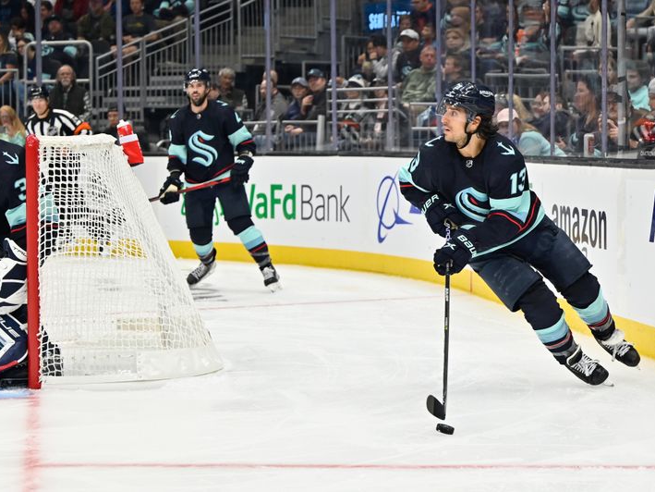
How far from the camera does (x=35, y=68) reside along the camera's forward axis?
18292 mm

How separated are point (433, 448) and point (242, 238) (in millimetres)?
6768

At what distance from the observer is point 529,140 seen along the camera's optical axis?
1229 centimetres

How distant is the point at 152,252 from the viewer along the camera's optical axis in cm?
836

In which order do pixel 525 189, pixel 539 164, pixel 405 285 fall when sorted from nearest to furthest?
pixel 525 189
pixel 539 164
pixel 405 285

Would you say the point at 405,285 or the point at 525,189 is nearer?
the point at 525,189

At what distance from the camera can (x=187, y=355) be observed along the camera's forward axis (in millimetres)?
8343

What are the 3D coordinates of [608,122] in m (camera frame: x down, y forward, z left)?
(-0.59, 10.78, -1.35)

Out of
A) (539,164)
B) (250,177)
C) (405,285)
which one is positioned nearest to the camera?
(539,164)

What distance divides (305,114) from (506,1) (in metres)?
3.21

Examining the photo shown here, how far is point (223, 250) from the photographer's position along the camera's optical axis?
53.9ft

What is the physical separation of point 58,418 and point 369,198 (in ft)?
25.7

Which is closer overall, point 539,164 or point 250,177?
point 539,164

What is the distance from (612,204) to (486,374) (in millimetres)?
1320

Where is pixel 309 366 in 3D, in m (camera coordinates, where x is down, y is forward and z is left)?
(0.48, 8.88, 0.07)

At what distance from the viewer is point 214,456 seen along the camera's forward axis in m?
6.30

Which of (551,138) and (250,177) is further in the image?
(250,177)

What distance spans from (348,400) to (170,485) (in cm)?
202

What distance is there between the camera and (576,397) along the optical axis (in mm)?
7726

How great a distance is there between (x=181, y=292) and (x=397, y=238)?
6.05 meters

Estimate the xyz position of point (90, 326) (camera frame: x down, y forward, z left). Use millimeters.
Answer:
(293, 8128, 860)

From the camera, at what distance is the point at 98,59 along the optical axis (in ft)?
59.7

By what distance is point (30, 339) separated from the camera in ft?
26.0
